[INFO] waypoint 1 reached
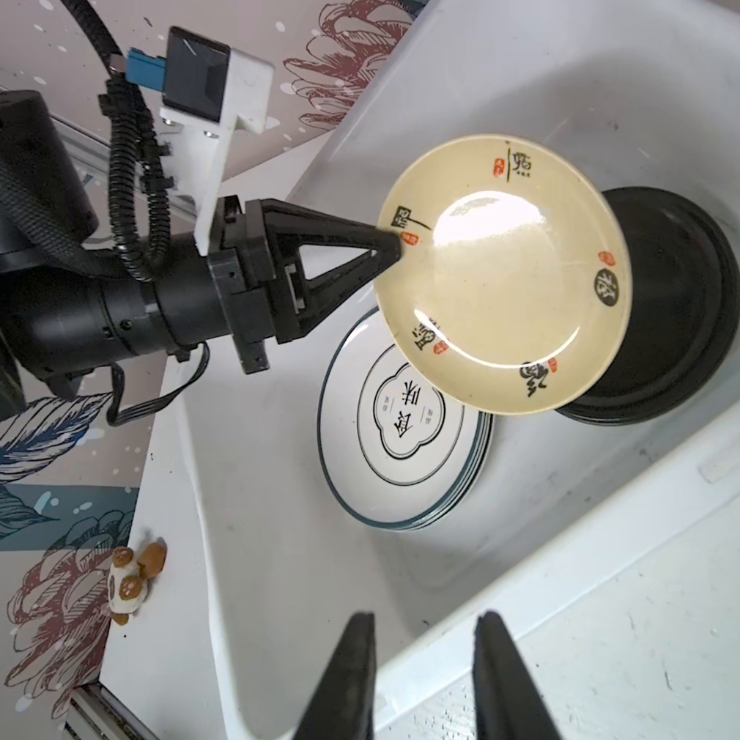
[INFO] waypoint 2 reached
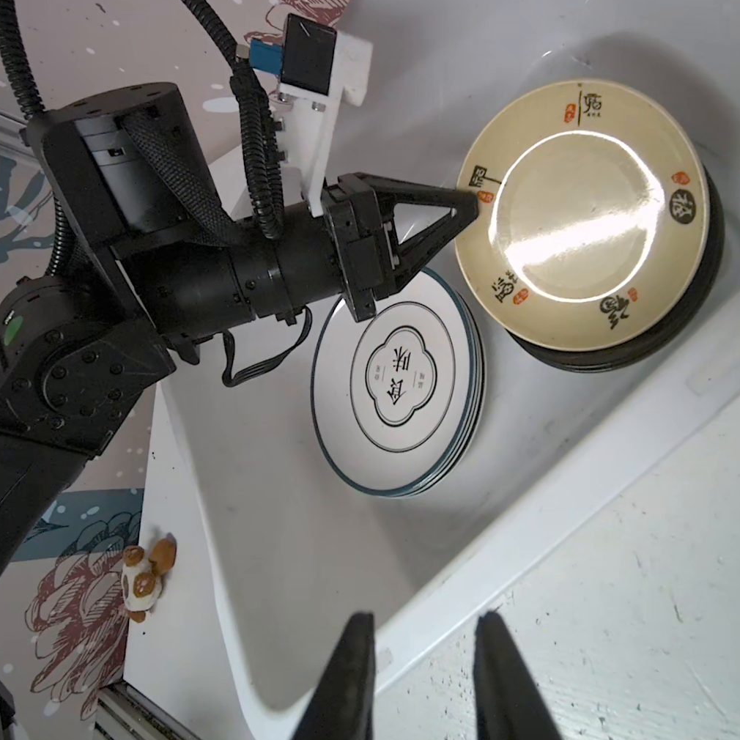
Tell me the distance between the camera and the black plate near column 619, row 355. 11.8 in
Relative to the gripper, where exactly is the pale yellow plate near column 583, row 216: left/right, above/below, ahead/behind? 4.1 in to the right; 0.8 in up; 9.7 in forward
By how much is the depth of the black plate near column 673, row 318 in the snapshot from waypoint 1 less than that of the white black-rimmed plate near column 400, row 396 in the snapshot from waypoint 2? 3.8 in
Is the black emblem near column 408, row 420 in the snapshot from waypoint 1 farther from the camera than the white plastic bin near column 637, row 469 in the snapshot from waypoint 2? Yes
